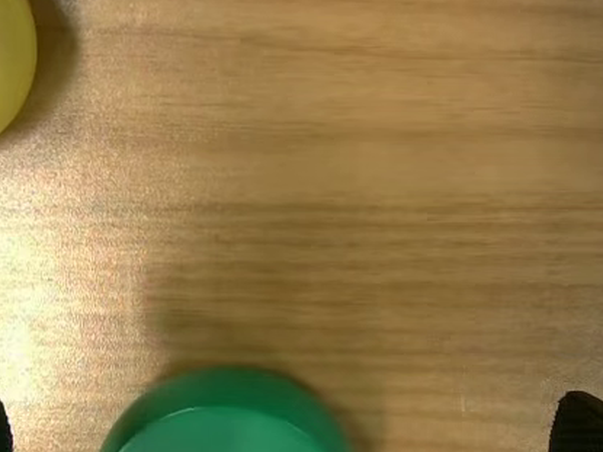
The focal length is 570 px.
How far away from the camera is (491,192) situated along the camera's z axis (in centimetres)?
12.8

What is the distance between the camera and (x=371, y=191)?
0.417 feet

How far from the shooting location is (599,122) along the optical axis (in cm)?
12.7

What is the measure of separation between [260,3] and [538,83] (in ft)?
0.21

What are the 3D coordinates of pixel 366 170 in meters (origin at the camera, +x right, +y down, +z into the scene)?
(0.014, -0.012, 0.126)

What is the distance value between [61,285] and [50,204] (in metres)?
0.02

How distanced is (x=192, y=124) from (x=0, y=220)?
0.162 ft

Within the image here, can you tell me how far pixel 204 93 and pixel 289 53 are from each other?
2.1cm

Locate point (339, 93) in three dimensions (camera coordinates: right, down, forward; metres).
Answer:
(0.008, -0.029, 0.124)

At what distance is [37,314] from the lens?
0.423ft

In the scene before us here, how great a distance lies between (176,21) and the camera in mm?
120

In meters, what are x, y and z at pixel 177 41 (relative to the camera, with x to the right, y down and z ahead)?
(-0.027, -0.040, 0.120)

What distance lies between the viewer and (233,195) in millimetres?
126

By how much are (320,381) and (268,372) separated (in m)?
0.01

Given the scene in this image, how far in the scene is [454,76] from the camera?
12.4cm

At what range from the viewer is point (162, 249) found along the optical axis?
128 millimetres

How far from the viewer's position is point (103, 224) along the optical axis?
126 mm

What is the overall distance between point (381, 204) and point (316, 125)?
0.02 meters
